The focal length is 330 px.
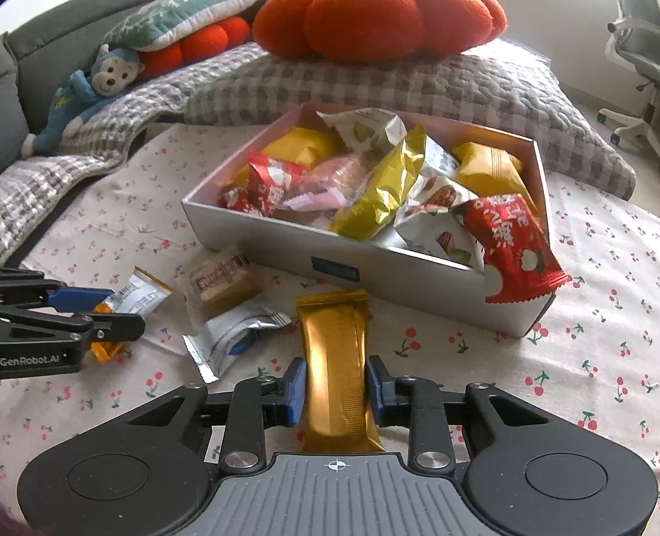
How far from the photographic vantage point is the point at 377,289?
194mm

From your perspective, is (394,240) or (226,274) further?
(226,274)

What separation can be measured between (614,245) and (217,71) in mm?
680

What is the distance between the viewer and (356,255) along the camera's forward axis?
18.2 cm

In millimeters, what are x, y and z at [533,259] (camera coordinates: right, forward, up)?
(101, 140, 6)

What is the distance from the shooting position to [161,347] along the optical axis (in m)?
0.197

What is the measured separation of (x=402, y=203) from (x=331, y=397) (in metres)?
0.110

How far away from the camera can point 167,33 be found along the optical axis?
45.5 centimetres

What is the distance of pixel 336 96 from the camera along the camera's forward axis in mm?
361

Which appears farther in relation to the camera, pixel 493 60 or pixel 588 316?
pixel 493 60

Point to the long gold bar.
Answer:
(337, 346)

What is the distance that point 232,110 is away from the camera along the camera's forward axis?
0.405 metres

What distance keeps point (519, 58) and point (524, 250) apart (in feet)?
1.763

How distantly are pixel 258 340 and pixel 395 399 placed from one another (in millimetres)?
119

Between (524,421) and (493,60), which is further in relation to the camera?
(493,60)

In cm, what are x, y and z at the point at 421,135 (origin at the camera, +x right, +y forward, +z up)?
(5.7, 19.0, 8.4)

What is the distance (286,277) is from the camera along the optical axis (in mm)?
222

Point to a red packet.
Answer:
(510, 249)

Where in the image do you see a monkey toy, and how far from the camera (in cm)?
[89,92], 45.9 cm

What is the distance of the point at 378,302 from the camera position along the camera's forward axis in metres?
0.199
